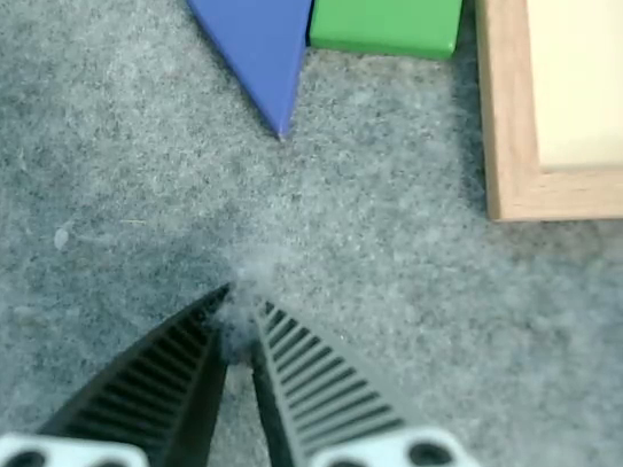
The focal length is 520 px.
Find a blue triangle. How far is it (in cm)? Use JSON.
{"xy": [251, 5], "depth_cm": 13.5}
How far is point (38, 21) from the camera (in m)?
0.15
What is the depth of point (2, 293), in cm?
14.9
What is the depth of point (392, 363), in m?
0.13
